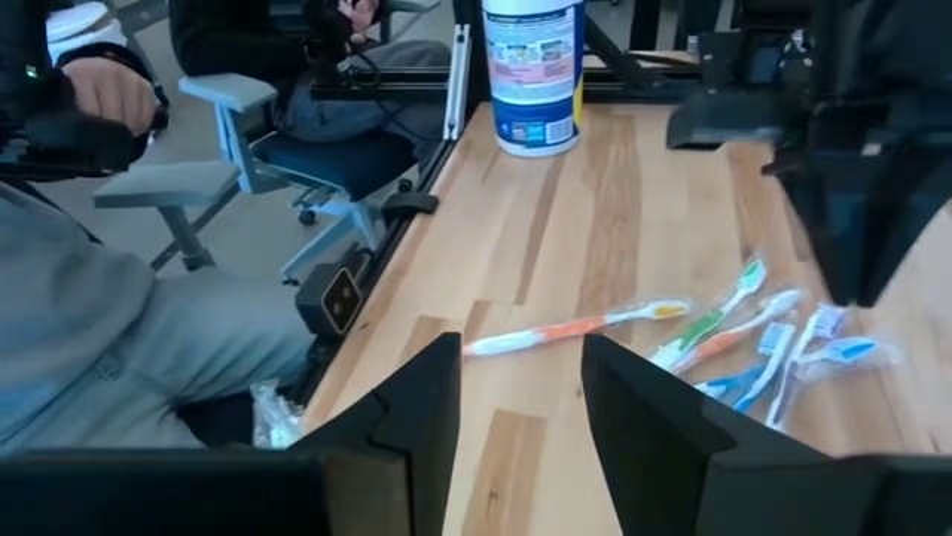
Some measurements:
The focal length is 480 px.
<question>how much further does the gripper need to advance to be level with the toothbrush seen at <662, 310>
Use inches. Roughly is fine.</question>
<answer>About 10 inches.</answer>
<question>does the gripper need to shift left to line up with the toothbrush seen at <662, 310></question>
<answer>Nope.</answer>
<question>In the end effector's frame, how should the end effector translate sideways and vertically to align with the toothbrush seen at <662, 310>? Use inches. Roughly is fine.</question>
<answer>Right 6 inches, then down 4 inches.</answer>
